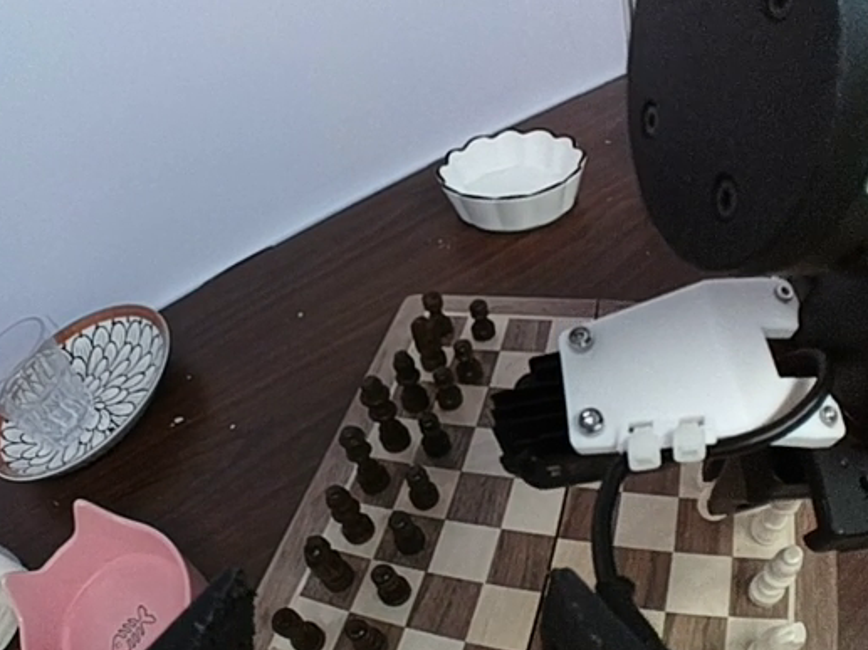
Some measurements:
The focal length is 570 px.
Prompt: How far do I need to slide sideways to line up with the pink cat-ear bowl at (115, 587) in metres? Count right as positive.
Response: -0.180

Prompt: How far ahead, along the approach direction, is the pink cat-ear bowl from the gripper fingers in metres?
Response: 0.135

Prompt: How far am I from the board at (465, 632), measured at the fingertips in metres?
Response: 0.169

Prompt: To center the gripper's aim on the pink cat-ear bowl, which vertical direction in the camera picture?
Response: down

